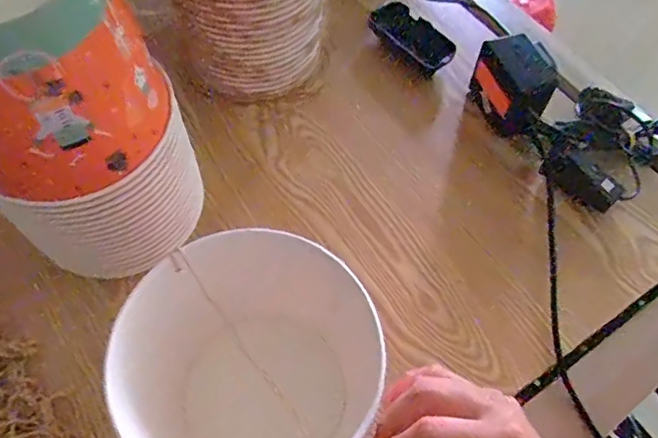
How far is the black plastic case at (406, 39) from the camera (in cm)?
60.6
